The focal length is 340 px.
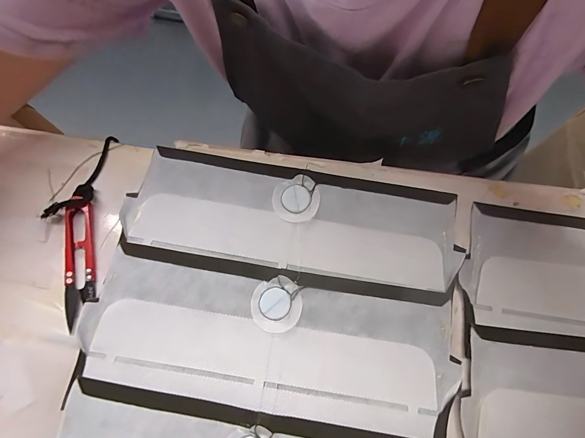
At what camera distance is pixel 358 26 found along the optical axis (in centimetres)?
19.9

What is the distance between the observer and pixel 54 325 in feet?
0.813

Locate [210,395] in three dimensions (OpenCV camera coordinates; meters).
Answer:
(-0.052, 0.112, 0.211)

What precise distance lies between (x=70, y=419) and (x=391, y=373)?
20.2 centimetres

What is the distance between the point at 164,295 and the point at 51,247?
4.51 inches

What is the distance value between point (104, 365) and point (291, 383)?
121 millimetres

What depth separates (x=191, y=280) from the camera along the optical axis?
230 millimetres

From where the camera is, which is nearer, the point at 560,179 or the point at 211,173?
the point at 211,173

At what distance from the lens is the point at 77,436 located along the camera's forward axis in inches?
7.89

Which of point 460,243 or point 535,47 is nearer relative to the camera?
point 535,47

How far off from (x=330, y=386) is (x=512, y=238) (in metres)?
0.167

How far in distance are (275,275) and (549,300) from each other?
0.637ft

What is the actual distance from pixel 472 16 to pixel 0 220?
1.205 ft

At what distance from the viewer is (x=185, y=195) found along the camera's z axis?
9.87 inches

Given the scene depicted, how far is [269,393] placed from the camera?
0.690 feet

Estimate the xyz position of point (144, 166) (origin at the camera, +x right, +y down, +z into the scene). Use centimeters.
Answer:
(-12.8, -4.5, 29.2)

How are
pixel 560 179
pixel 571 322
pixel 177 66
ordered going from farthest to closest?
1. pixel 177 66
2. pixel 560 179
3. pixel 571 322

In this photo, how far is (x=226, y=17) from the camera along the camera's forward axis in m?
0.252

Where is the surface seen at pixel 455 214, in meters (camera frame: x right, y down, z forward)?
(0.120, -0.003, 0.245)

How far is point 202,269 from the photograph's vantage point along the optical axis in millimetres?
232

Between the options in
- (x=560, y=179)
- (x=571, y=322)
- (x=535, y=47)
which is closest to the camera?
(x=535, y=47)

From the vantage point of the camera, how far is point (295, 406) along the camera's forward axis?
20.9 cm
